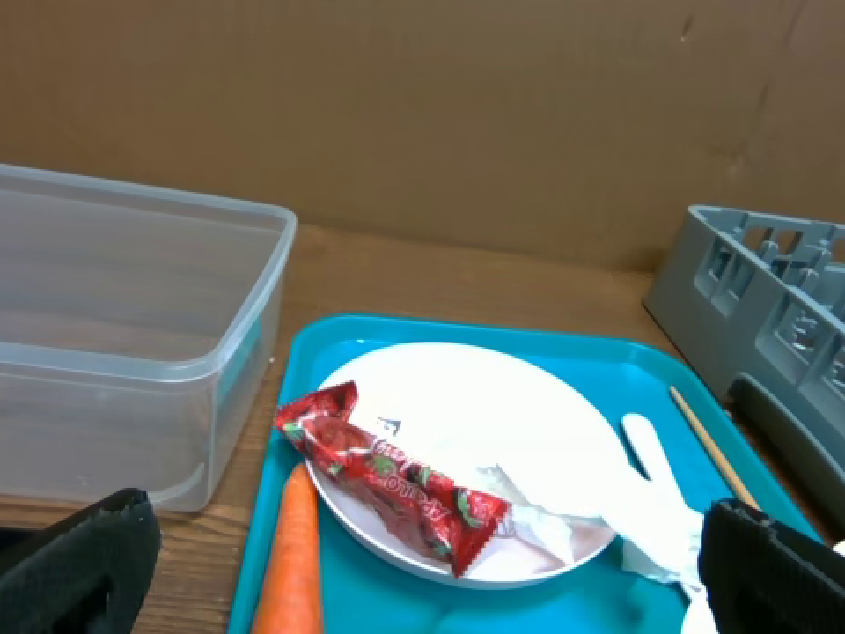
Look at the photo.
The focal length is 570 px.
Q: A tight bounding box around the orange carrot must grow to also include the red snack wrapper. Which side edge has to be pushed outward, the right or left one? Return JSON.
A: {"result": "right"}
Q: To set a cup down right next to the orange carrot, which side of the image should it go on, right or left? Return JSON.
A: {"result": "left"}
